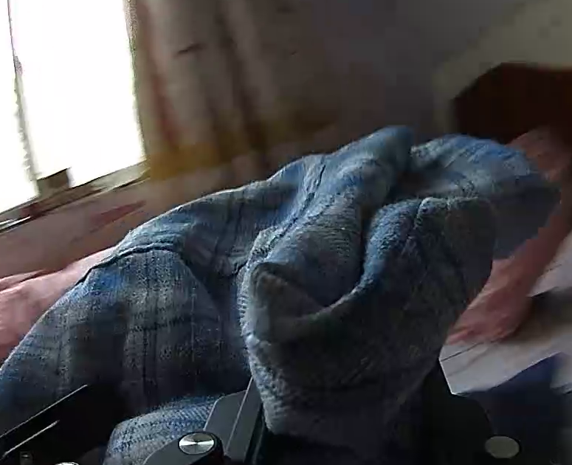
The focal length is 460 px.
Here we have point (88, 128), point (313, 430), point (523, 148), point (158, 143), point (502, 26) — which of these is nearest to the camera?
point (313, 430)

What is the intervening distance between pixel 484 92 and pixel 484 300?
0.833 meters

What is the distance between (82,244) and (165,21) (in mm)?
691

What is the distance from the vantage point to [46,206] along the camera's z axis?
1296 mm

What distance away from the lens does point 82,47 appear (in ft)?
4.626

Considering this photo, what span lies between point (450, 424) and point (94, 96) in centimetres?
160.9

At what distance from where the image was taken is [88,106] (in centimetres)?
143.7

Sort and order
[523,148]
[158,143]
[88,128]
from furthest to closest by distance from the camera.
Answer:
[88,128] > [158,143] > [523,148]

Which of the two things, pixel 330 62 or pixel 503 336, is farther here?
pixel 330 62

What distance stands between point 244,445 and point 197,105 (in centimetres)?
117.7

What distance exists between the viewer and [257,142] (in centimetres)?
123.8

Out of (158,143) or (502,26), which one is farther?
(158,143)

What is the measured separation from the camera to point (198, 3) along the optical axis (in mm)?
1138

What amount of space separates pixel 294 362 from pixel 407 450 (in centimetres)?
3.6

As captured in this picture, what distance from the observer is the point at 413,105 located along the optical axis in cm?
144.1

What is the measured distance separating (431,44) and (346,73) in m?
0.298

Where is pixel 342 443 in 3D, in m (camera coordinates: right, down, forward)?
(0.011, 0.044, 0.087)

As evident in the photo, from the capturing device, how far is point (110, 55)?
1.434 metres

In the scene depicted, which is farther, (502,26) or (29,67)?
(29,67)

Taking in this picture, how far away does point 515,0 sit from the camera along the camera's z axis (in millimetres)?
938

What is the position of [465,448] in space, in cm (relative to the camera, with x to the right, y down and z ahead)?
(3.4, 4.3, 7.8)

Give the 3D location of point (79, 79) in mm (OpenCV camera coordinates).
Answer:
(-738, -530, 1422)

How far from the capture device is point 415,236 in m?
0.088
